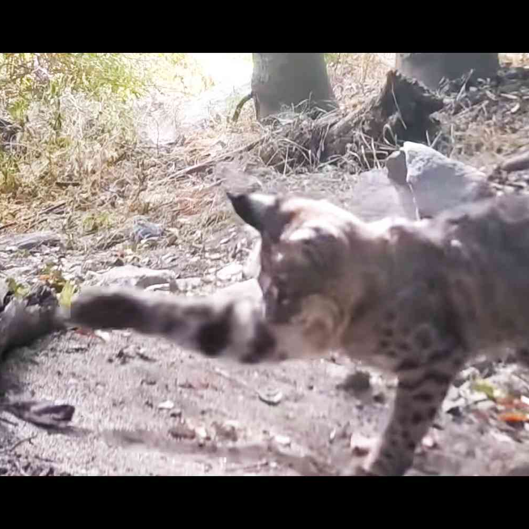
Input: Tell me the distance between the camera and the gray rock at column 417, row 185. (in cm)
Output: 380 cm.
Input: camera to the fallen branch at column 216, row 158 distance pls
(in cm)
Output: 407 cm.
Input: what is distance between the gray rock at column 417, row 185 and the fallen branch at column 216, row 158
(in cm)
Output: 75 cm.
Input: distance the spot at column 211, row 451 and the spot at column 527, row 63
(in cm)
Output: 192 cm.
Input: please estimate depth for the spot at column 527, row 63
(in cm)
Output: 413 cm.
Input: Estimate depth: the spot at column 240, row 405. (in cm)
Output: 377 cm.
